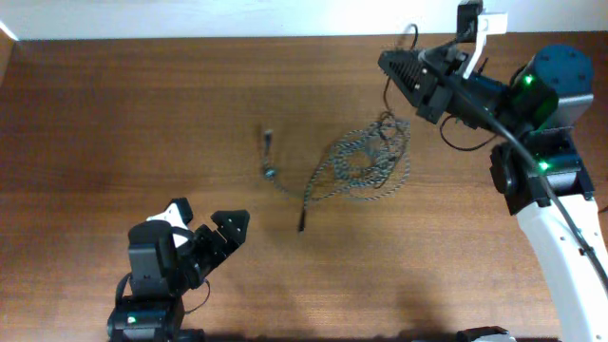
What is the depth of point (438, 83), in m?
0.512
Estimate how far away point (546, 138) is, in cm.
47.6
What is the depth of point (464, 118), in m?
0.528
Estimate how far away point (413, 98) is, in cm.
53.8
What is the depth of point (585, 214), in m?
0.440
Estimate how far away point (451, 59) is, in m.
0.517
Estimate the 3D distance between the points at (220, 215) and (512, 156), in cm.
42.2
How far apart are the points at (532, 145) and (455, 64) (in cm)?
12.8
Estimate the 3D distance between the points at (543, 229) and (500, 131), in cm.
12.6
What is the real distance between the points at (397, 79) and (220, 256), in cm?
37.3
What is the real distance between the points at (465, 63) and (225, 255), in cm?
43.3
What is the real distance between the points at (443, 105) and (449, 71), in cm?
5.1
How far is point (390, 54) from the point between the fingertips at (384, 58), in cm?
1.5
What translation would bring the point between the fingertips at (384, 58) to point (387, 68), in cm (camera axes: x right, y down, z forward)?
0.2, 1.5, -0.8
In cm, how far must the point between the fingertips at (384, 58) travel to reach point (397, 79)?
3.5
